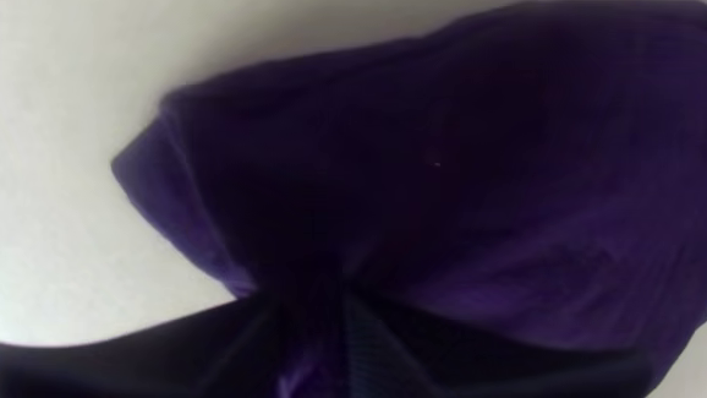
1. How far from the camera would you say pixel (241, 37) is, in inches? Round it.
4 in.
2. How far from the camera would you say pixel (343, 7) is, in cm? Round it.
12 cm.
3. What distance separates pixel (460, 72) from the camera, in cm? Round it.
15 cm.
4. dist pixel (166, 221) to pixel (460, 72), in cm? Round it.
11 cm.
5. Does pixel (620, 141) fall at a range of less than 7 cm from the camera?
No.
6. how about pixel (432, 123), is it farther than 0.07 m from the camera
Yes.
